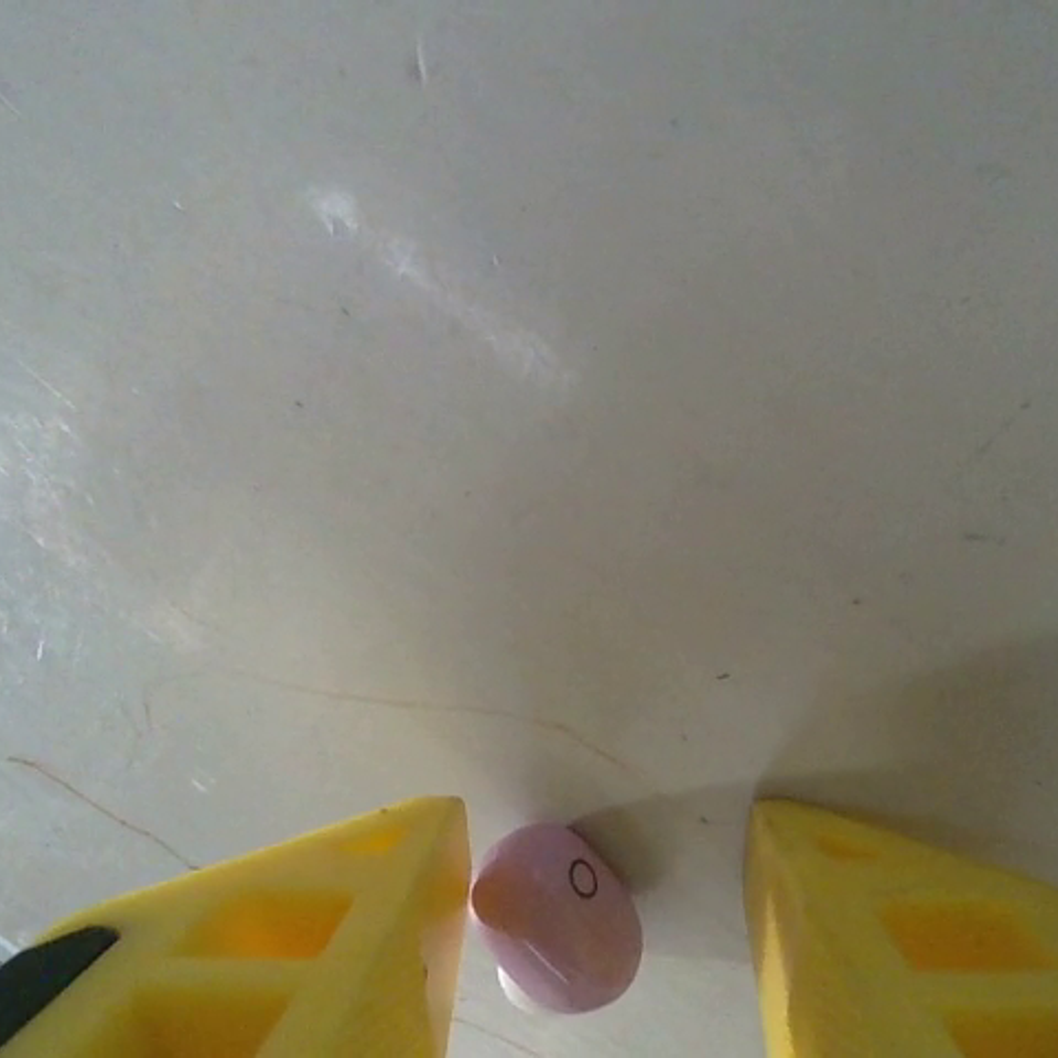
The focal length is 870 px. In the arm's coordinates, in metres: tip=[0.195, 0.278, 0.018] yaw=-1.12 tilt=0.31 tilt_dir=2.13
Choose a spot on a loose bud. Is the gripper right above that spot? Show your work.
Loose bud: at (558, 920)
Where the gripper would land: (607, 839)
Error right in the picture ≈ -0.002 m
Error up in the picture ≈ -0.005 m
Picture right, in the arm's axes = (cos(yaw), sin(yaw)) = (cos(-1.12), sin(-1.12)) = (0.436, -0.900)
Picture up, in the arm's axes = (-sin(yaw), cos(yaw)) = (0.900, 0.436)
Move = error right × picture right + error up × picture up = -0.002 × (0.436, -0.900) + (-0.005) × (0.900, 0.436) = (-0.005, 0.000) m
Target = tip + move = (0.195, 0.278) + (-0.005, 0.000) = (0.190, 0.278) m
Length of the move = √((-0.005)² + 0.000²) = 0.005 m
Lined up (within 0.02 m)? 0.005 < 0.02, so yes
